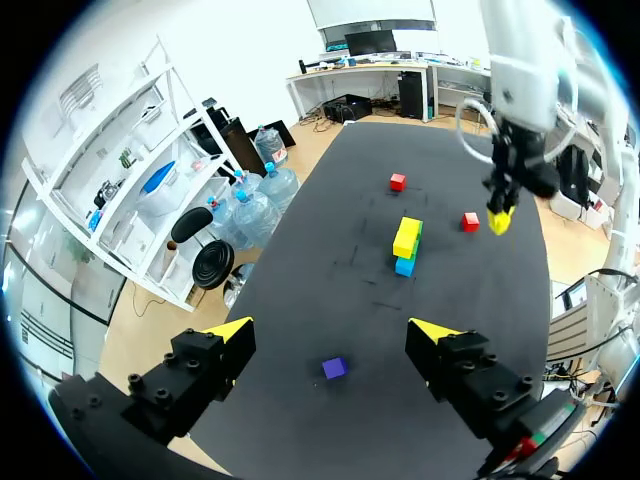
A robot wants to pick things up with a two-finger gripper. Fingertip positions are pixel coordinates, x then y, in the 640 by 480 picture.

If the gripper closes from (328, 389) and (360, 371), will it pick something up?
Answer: No

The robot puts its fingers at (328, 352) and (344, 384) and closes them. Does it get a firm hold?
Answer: Yes

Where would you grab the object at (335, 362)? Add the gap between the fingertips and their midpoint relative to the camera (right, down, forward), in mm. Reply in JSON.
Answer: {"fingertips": [[321, 372], [352, 363]], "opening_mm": 54, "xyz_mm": [12, 207, 308]}

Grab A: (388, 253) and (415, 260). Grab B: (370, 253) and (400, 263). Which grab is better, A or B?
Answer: A

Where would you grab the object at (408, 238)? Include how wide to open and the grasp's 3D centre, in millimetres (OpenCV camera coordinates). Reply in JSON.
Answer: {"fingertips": [[391, 239], [420, 247]], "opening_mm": 53, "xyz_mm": [133, -1, 347]}

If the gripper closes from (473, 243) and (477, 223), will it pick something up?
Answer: No

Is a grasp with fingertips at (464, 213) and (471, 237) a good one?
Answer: Yes

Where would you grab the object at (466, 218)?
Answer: [[457, 219], [481, 230]]

